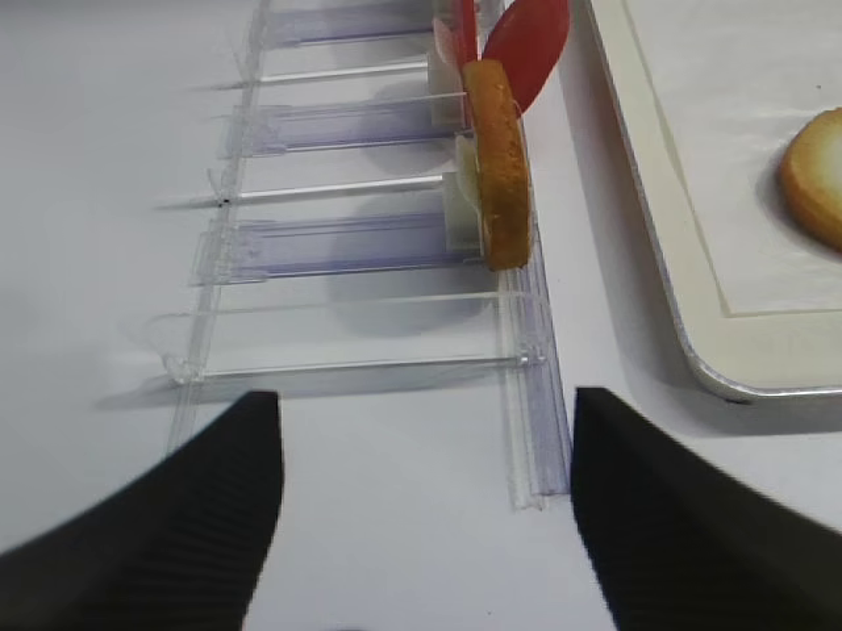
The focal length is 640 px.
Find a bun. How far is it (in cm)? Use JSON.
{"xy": [504, 171], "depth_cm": 26.6}
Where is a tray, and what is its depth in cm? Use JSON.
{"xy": [772, 355], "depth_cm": 31.7}
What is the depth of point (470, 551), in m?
0.285
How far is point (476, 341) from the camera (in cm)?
33.9
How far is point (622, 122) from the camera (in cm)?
39.4
